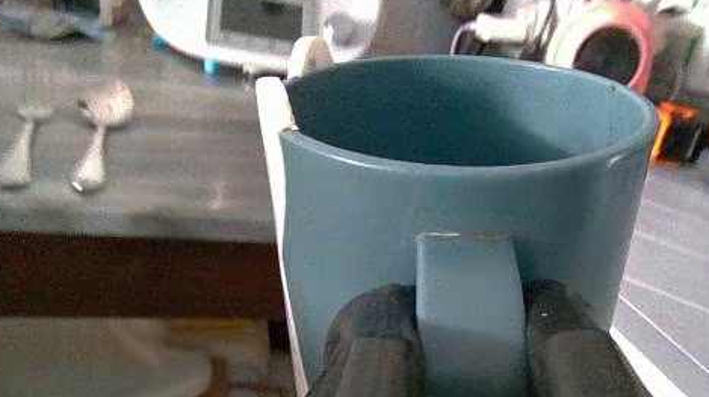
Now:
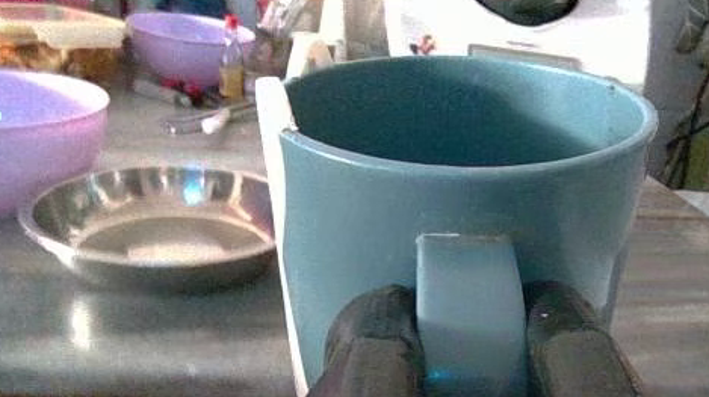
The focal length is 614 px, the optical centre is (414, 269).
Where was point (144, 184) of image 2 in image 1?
out of view
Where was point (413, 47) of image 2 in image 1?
out of view
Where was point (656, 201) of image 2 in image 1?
hidden
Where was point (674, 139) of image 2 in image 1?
hidden
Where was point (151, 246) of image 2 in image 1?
out of view
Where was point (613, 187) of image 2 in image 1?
on the gripper
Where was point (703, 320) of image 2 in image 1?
hidden
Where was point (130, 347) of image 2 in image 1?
out of view
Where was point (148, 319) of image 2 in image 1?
out of view
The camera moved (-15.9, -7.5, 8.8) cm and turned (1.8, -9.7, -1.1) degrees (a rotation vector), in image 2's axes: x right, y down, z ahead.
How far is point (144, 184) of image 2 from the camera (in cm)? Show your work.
Match in image 1: out of view, so can't triangulate
Depth by eye ≈ 36.5 cm
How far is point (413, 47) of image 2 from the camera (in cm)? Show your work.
Match in image 1: out of view, so can't triangulate
Depth by eye ≈ 63.1 cm
